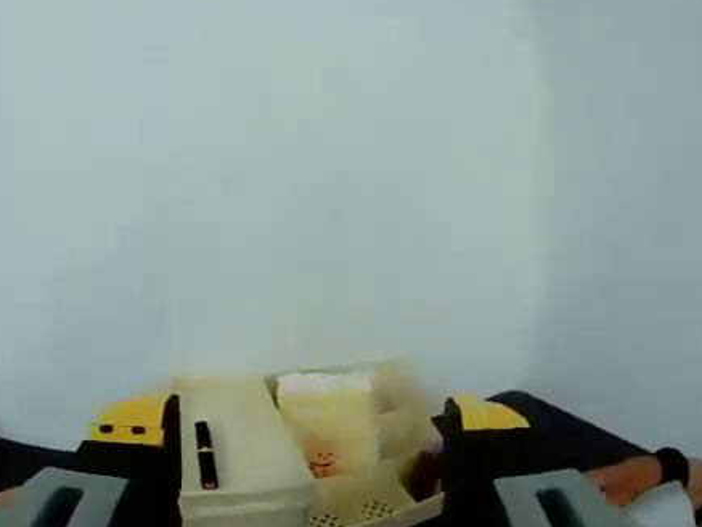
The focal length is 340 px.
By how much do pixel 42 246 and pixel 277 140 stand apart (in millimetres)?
325

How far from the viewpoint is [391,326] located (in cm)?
51.7

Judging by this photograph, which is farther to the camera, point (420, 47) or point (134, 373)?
point (420, 47)

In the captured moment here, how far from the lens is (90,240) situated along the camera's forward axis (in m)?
0.31

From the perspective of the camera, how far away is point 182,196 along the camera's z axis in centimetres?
35.3

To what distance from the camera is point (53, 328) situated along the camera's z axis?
29.6cm

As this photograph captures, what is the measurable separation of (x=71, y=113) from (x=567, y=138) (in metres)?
0.87

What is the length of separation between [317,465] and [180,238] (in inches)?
12.63

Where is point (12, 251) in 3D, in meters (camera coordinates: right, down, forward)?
(-0.405, -0.008, 0.256)

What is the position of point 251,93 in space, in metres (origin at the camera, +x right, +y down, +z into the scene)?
(-0.117, -0.208, 0.367)

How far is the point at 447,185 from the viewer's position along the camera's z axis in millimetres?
524

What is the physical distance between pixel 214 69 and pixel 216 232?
20.3 centimetres

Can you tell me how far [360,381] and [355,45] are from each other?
45.9 centimetres

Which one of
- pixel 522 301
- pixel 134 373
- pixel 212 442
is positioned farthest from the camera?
pixel 522 301

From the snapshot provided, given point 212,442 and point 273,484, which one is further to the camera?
point 212,442

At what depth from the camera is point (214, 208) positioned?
0.37 meters

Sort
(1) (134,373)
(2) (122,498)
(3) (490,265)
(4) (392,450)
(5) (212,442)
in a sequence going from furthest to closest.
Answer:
1. (3) (490,265)
2. (4) (392,450)
3. (1) (134,373)
4. (5) (212,442)
5. (2) (122,498)

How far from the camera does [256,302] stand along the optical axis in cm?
41.5

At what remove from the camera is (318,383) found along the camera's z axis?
39.8 centimetres

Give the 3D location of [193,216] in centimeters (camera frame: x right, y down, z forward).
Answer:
(-18.2, -5.5, 36.3)

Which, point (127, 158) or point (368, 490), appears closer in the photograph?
point (127, 158)

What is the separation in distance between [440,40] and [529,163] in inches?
12.11

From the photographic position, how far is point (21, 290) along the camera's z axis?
0.27 metres
